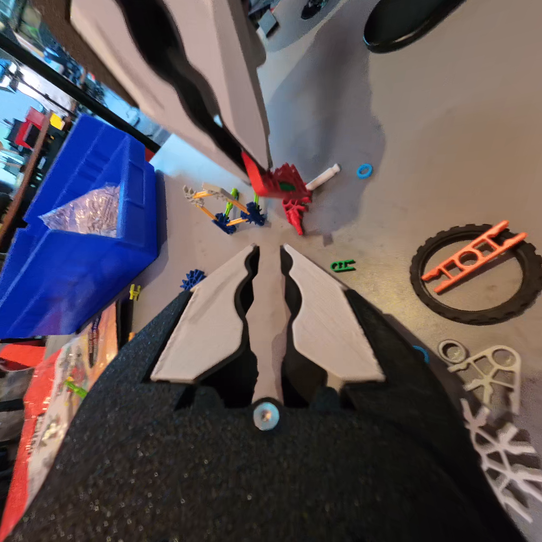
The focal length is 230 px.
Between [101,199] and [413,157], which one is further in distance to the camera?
[101,199]

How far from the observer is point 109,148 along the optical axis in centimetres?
33.9

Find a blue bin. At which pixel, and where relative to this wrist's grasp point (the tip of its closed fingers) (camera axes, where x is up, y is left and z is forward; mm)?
(73, 264), offset (-8, 213, 94)

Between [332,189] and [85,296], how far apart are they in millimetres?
342

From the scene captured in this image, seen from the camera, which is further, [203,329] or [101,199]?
[101,199]

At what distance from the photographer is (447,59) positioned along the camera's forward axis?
138 mm

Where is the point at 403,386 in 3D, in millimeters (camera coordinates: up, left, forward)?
(-31, -35, 61)

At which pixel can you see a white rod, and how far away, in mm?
(322,177), 164 mm

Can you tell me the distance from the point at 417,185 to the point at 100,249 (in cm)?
28.7

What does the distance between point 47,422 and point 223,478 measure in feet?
1.509

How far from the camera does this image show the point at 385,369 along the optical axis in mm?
65

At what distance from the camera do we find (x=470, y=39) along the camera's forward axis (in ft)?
0.437

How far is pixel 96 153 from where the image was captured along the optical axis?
0.341m

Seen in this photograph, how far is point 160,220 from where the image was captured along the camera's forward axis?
31.2cm

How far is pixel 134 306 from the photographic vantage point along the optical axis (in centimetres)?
28.8

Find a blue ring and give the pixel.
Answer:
[364, 171]

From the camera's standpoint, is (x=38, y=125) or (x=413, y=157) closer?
(x=413, y=157)

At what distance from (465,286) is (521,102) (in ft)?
0.311

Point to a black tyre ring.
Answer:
(434, 305)

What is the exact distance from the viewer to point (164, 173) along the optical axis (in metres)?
0.349

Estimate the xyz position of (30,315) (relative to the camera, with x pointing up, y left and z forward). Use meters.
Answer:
(-0.060, 0.322, 0.305)

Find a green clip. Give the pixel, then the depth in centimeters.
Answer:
(341,265), 14.3 centimeters
